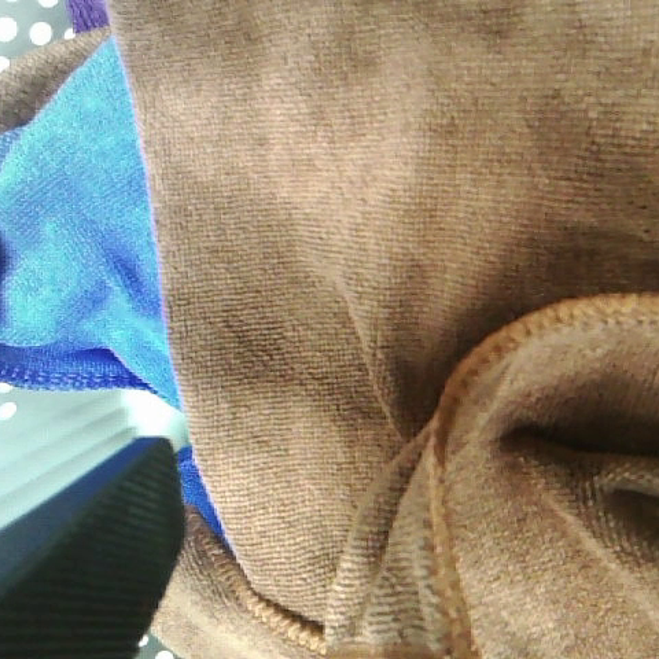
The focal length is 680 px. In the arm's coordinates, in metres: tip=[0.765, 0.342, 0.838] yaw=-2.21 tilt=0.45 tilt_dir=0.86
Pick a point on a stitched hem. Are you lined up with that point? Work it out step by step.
Stitched hem: pixel (641, 315)
Going straight down, the gripper lands at: (419, 477)
Gap right in the picture ≈ 0.031 m
Gap up in the picture ≈ 0.028 m
Picture right, in the arm's axes = (cos(yaw), sin(yaw)) = (cos(-2.21), sin(-2.21)) = (-0.597, -0.803)
Picture up, in the arm's axes = (-sin(yaw), cos(yaw)) = (0.803, -0.597)
Move = gap right × picture right + gap up × picture up = 0.031 × (-0.597, -0.803) + 0.028 × (0.803, -0.597) = (0.004, -0.042) m
Target = tip + move = (0.765, 0.342) + (0.004, -0.042) = (0.769, 0.300) m
Distance to move = √(0.004² + (-0.042)²) = 0.042 m
Lined up (within 0.02 m)? 0.042 ≥ 0.02, so no
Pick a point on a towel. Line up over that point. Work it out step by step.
Towel: pixel (397, 205)
Going straight down, the gripper lands at: (419, 477)
Gap right in the picture ≈ -0.020 m
Gap up in the picture ≈ 0.042 m
Picture right, in the arm's axes = (cos(yaw), sin(yaw)) = (cos(-2.21), sin(-2.21)) = (-0.597, -0.803)
Picture up, in the arm's axes = (-sin(yaw), cos(yaw)) = (0.803, -0.597)
Move = gap right × picture right + gap up × picture up = -0.020 × (-0.597, -0.803) + 0.042 × (0.803, -0.597) = (0.046, -0.009) m
Target = tip + move = (0.765, 0.342) + (0.046, -0.009) = (0.811, 0.333) m
Distance to move = √(0.046² + (-0.009)²) = 0.047 m
Already lined up (within 0.02 m)? 0.047 ≥ 0.02, so no
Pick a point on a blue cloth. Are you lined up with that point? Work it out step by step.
Blue cloth: pixel (54, 234)
Going straight down, the gripper lands at: (419, 477)
Gap right in the picture ≈ -0.115 m
Gap up in the picture ≈ 0.025 m
Picture right, in the arm's axes = (cos(yaw), sin(yaw)) = (cos(-2.21), sin(-2.21)) = (-0.597, -0.803)
Picture up, in the arm's axes = (-sin(yaw), cos(yaw)) = (0.803, -0.597)
Move = gap right × picture right + gap up × picture up = -0.115 × (-0.597, -0.803) + 0.025 × (0.803, -0.597) = (0.089, 0.077) m
Target = tip + move = (0.765, 0.342) + (0.089, 0.077) = (0.854, 0.419) m
Distance to move = √(0.089² + 0.077²) = 0.118 m
Lined up (within 0.02 m)? 0.118 ≥ 0.02, so no
